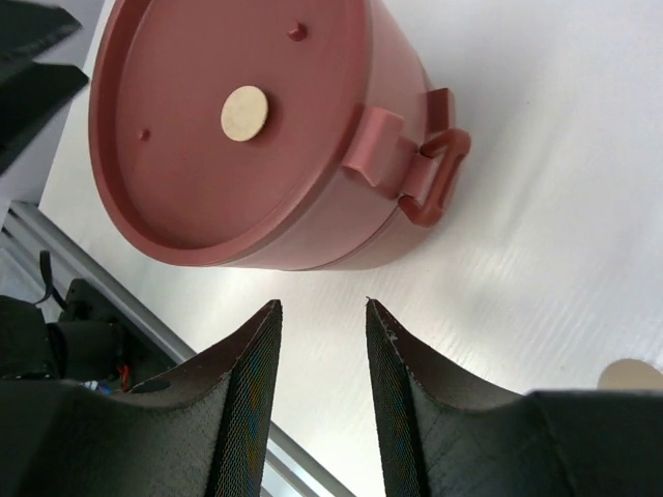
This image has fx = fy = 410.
### How far is pixel (192, 390) to the wall at (311, 233)? Measure in mm.
91 millimetres

### what depth is the wall at (311, 233) at
Measure in mm.
156 millimetres

### Along the viewing direction, how far away is pixel (544, 457)? Measure in mm.
37 millimetres

